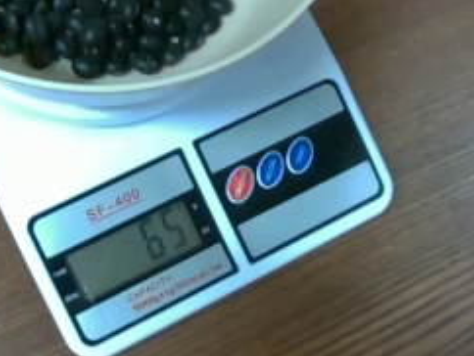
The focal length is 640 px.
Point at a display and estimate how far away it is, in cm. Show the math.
Pixel: (157, 239)
Edge pixels: (77, 279), (193, 221)
Size in the image = √((193 − 77)² + (279 − 221)²) = 130 px
True size ≈ 5.1 cm
Depth = focal length × true size / size in the image = 640 × 5.1 / 130 = 25.1 cm
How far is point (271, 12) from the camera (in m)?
0.21
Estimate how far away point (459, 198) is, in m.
0.30
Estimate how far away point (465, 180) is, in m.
0.30
